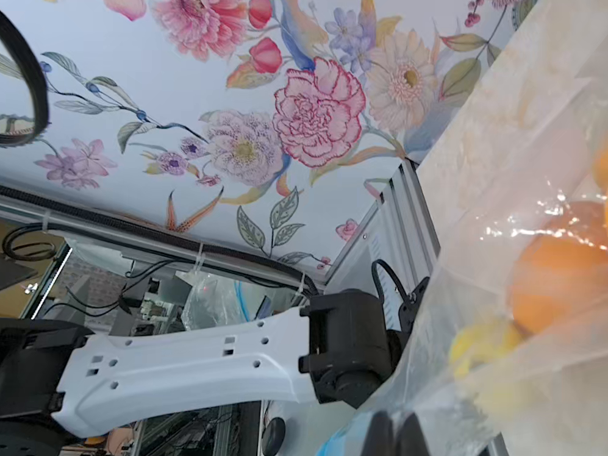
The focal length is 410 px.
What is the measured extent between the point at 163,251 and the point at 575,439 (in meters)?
0.603

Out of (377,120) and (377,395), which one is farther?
(377,120)

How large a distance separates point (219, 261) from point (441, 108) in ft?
1.392

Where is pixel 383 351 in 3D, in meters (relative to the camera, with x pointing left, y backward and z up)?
(-0.071, -0.355, -0.100)

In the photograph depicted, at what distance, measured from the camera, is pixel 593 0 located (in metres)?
0.337

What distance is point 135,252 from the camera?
27.74 inches

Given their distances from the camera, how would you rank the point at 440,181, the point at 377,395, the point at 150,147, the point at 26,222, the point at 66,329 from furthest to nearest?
1. the point at 26,222
2. the point at 150,147
3. the point at 440,181
4. the point at 66,329
5. the point at 377,395

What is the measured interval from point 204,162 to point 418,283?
1.155 ft

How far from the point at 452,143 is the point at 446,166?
0.098ft

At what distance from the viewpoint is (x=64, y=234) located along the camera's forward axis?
685 millimetres

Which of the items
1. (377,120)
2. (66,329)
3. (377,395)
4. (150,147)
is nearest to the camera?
(377,395)

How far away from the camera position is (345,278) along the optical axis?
70.9 cm

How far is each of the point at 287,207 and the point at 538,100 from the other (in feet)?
1.392

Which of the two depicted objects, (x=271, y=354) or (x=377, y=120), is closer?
(x=271, y=354)

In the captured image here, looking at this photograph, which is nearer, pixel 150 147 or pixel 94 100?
pixel 94 100

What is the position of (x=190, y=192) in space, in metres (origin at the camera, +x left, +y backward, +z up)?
(0.162, -0.681, 0.053)

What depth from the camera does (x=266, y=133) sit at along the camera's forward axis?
2.004ft

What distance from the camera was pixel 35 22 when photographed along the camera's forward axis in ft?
1.739

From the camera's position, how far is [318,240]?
742 millimetres

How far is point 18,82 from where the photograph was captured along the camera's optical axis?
583 mm

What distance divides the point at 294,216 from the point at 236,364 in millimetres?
365

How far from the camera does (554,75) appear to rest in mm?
364

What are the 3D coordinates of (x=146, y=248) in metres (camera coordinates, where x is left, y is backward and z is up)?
(0.226, -0.700, -0.026)
